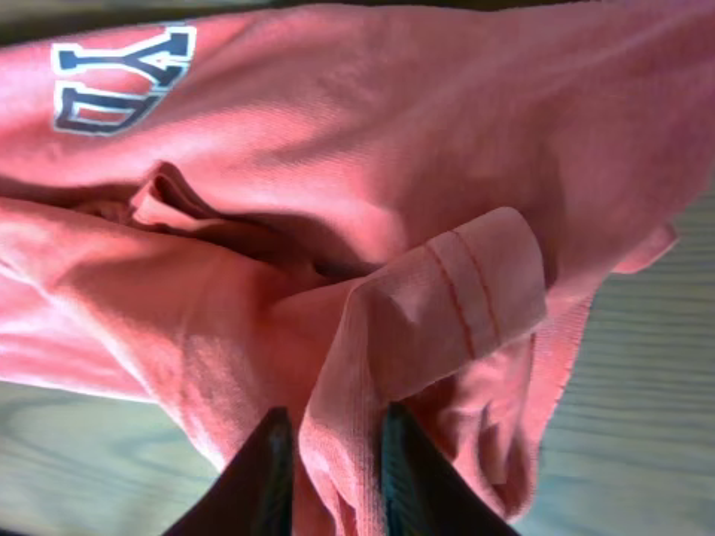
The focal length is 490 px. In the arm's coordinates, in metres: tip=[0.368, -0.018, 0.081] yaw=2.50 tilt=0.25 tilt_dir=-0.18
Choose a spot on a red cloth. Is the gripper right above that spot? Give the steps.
Red cloth: at (374, 179)
Spot straight below the gripper: (385, 261)
Error right in the image ≈ -0.005 m
Error up in the image ≈ 0.026 m
Image right, in the arm's axes = (cos(yaw), sin(yaw)) = (cos(2.50), sin(2.50)) = (-0.801, 0.598)
Image up, in the arm's axes = (-sin(yaw), cos(yaw)) = (-0.598, -0.801)
Move = error right × image right + error up × image up = -0.005 × (-0.801, 0.598) + 0.026 × (-0.598, -0.801) = (-0.012, -0.024) m
Target = tip + move = (0.368, -0.018) + (-0.012, -0.024) = (0.356, -0.042) m
Distance to move = √((-0.012)² + (-0.024)²) = 0.027 m
Lined up (within 0.02 m)? 0.027 ≥ 0.02, so no
